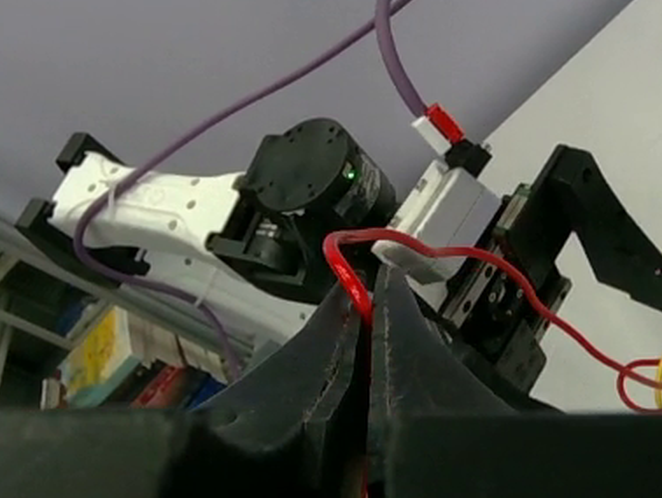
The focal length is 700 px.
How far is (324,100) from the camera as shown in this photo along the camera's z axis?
2.858 ft

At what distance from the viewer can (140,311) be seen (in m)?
0.954

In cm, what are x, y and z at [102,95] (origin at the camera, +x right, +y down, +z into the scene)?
(-26.5, -18.0, 82.1)

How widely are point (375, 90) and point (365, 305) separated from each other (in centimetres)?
78.7

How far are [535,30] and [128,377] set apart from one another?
0.717 meters

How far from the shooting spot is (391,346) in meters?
0.097

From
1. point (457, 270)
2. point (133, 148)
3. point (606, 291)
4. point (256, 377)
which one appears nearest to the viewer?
point (256, 377)

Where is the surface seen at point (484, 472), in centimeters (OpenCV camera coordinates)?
(0.7, 1.0, 3.2)

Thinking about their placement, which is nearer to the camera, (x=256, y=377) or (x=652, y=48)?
(x=256, y=377)

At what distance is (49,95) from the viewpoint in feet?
2.668

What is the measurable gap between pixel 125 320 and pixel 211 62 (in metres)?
0.405

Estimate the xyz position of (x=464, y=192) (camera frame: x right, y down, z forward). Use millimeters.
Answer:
(55, -23, 279)

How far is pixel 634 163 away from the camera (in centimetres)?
69.4

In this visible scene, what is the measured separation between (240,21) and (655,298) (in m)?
0.595

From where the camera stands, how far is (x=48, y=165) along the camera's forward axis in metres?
0.868

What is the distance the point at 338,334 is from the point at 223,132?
0.802 m

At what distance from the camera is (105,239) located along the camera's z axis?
1.869 ft

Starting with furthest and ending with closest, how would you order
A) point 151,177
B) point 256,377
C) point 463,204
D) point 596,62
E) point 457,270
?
point 596,62 > point 151,177 > point 457,270 > point 463,204 > point 256,377

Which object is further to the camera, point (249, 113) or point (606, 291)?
point (249, 113)

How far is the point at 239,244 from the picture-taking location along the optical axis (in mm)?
446

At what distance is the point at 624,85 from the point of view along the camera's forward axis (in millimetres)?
755

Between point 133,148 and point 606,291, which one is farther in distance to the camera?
point 133,148

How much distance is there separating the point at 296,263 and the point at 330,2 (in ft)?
1.556
